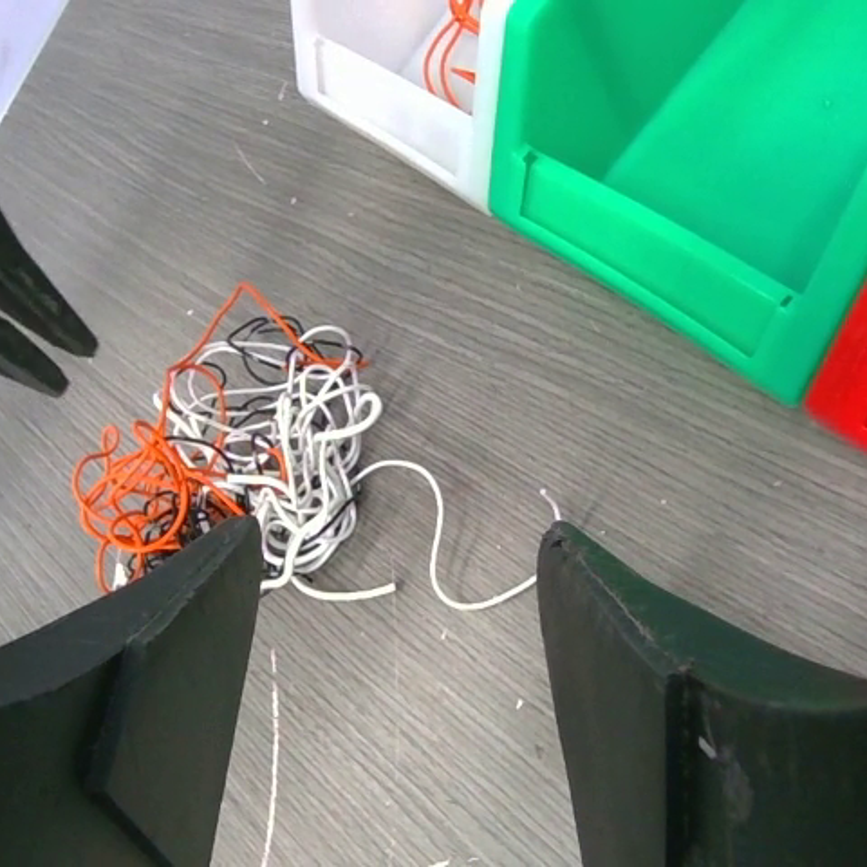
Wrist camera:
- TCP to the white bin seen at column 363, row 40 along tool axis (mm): 252
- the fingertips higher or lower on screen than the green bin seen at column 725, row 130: lower
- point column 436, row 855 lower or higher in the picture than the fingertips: lower
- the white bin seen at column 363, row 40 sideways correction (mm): left by 15
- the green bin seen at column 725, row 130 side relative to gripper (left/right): right
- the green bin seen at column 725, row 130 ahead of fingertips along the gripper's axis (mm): 166
